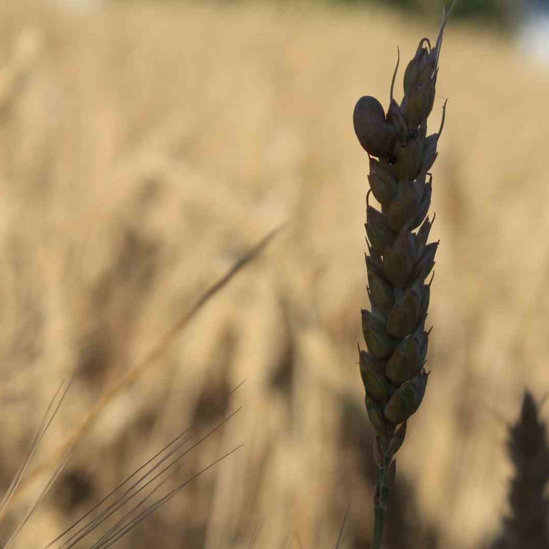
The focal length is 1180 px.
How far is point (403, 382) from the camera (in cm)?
23.0
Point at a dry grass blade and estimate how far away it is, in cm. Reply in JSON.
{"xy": [153, 354], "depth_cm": 30.9}
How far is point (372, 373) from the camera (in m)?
0.233
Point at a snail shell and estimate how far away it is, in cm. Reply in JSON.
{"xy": [373, 127], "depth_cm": 22.0}
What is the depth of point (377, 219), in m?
0.228
